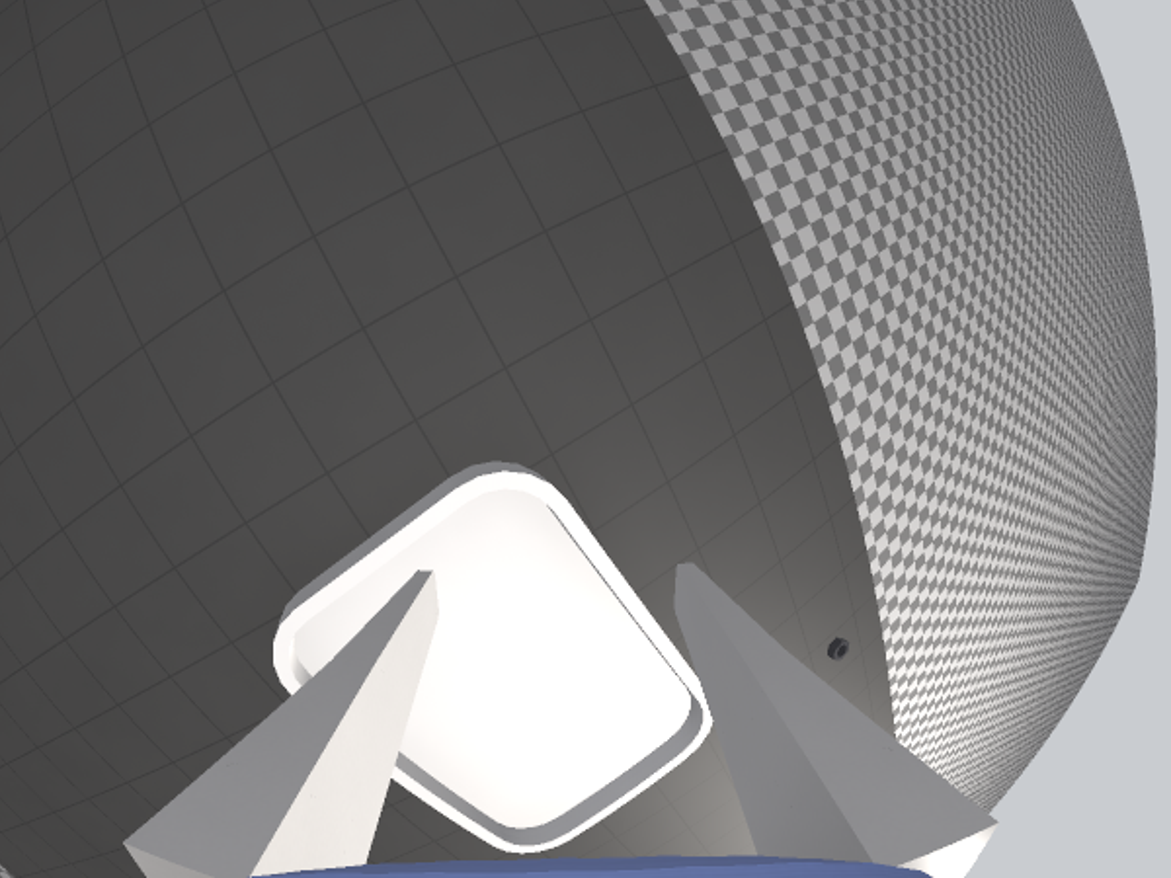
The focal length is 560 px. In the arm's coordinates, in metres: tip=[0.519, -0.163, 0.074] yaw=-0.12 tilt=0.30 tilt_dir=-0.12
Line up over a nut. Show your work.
Nut: pixel (838, 648)
Where the gripper would land: (500, 513)
Gap right in the image ≈ 0.200 m
Gap up in the image ≈ -0.120 m
Image right, in the arm's axes = (cos(yaw), sin(yaw)) = (cos(-0.12), sin(-0.12)) = (0.993, -0.120)
Image up, in the arm's axes = (-sin(yaw), cos(yaw)) = (0.120, 0.993)
Move = gap right × image right + gap up × image up = 0.200 × (0.993, -0.120) + (-0.120) × (0.120, 0.993) = (0.184, -0.143) m
Target = tip + move = (0.519, -0.163) + (0.184, -0.143) = (0.703, -0.306) m
Length of the move = √(0.184² + (-0.143)²) = 0.233 m
Lined up before the move (within 0.02 m)? 0.233 ≥ 0.02, so no
